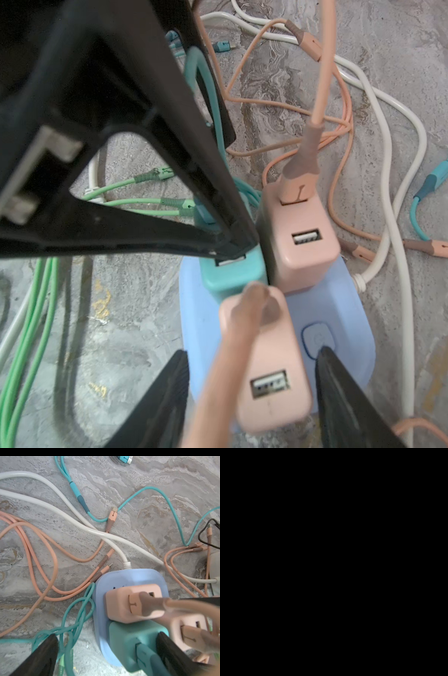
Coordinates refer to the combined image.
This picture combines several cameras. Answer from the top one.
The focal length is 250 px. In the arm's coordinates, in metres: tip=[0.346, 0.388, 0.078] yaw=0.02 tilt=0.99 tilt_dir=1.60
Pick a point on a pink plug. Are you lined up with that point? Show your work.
Pink plug: at (267, 372)
Spot straight below the gripper: (244, 361)
Gap right in the picture ≈ 0.008 m
Gap up in the picture ≈ -0.003 m
Picture right, in the arm's axes = (cos(yaw), sin(yaw)) = (cos(0.02), sin(0.02)) = (1.000, 0.020)
Picture up, in the arm's axes = (-sin(yaw), cos(yaw)) = (-0.020, 1.000)
Move = gap right × picture right + gap up × picture up = 0.008 × (1.000, 0.020) + (-0.003) × (-0.020, 1.000) = (0.008, -0.003) m
Target = tip + move = (0.346, 0.388) + (0.008, -0.003) = (0.354, 0.385) m
Length of the move = √(0.008² + (-0.003)²) = 0.009 m
Lined up (within 0.02 m)? 0.009 < 0.02, so yes
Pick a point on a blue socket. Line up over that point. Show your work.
Blue socket: at (345, 306)
Spot straight below the gripper: (244, 361)
Gap right in the picture ≈ 0.052 m
Gap up in the picture ≈ 0.025 m
Picture right, in the arm's axes = (cos(yaw), sin(yaw)) = (cos(0.02), sin(0.02)) = (1.000, 0.020)
Picture up, in the arm's axes = (-sin(yaw), cos(yaw)) = (-0.020, 1.000)
Move = gap right × picture right + gap up × picture up = 0.052 × (1.000, 0.020) + 0.025 × (-0.020, 1.000) = (0.051, 0.026) m
Target = tip + move = (0.346, 0.388) + (0.051, 0.026) = (0.397, 0.414) m
Length of the move = √(0.051² + 0.026²) = 0.057 m
Lined up before the move (within 0.02 m)? 0.057 ≥ 0.02, so no
